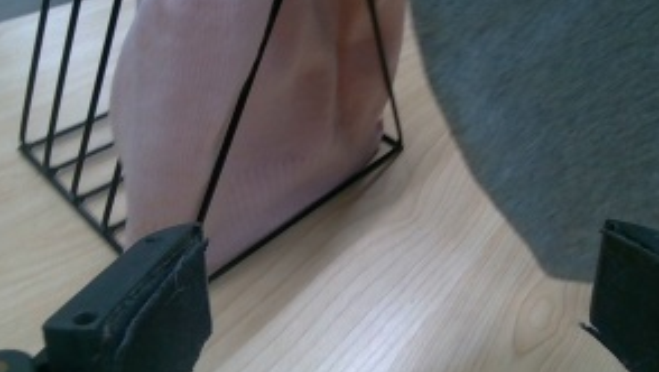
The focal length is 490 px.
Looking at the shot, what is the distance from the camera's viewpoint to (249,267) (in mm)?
260

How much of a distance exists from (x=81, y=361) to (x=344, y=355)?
0.181 meters

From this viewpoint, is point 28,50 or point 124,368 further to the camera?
point 28,50

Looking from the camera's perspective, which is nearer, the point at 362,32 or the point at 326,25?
the point at 326,25

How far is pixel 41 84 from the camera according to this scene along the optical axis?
0.362m

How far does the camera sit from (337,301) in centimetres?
25.0

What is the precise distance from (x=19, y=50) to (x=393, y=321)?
357 mm

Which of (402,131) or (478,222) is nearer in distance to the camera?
(478,222)

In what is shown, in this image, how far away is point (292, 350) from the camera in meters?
0.228

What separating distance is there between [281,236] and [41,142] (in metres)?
0.168

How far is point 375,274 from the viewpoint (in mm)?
265

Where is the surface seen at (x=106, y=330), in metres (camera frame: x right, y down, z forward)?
(-0.029, 0.019, 0.063)

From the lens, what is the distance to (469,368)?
229 millimetres

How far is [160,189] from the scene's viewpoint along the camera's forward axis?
20.5 centimetres

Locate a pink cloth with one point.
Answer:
(254, 95)

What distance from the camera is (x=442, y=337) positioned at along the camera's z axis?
240mm

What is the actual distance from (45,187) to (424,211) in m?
0.227

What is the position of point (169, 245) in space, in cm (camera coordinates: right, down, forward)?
(-2.8, 1.1, 8.7)
